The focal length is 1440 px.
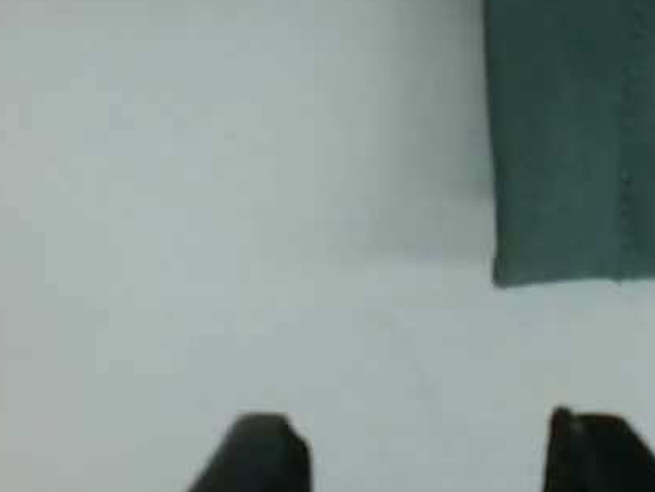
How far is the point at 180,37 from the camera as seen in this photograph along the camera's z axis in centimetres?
15.3

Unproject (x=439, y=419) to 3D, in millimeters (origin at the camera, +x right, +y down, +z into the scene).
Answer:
(14, 21, 175)

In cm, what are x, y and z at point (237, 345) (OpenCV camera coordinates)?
(-1.1, 1.2, 17.5)

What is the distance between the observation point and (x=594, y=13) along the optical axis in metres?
0.136

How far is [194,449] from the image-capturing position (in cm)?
18.5

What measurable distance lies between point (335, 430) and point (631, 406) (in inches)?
1.43

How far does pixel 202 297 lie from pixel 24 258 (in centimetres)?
2.2

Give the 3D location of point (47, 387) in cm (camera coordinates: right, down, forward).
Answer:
(-3.5, 1.8, 18.5)

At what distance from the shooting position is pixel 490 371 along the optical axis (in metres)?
0.170

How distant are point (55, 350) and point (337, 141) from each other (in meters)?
0.049

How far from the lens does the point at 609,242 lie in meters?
0.150

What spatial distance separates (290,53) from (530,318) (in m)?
0.041

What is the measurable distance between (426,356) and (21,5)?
0.061 metres

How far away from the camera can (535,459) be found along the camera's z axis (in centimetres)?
17.6

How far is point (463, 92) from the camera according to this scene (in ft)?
0.492

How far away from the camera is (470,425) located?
17.5cm

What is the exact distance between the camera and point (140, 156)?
0.163m

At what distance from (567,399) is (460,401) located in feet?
0.042
